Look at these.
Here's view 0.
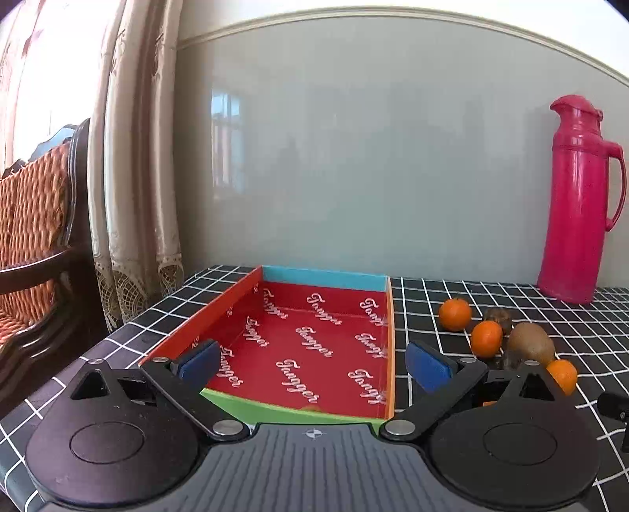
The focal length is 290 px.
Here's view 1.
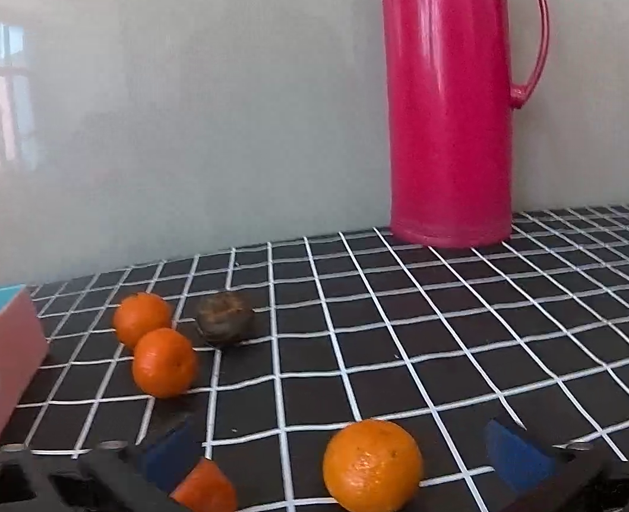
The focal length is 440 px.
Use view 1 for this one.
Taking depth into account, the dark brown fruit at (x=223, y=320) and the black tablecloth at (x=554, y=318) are 234 mm apart.
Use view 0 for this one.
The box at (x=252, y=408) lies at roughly 149 mm from the camera.
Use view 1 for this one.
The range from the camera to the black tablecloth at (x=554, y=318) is 286 mm.
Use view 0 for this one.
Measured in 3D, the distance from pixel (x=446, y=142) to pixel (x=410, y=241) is 205 mm.
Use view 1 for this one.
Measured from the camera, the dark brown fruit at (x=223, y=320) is 289 mm away.
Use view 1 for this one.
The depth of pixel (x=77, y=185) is 469 mm.
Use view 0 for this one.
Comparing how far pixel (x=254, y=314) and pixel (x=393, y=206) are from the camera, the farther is pixel (x=393, y=206).
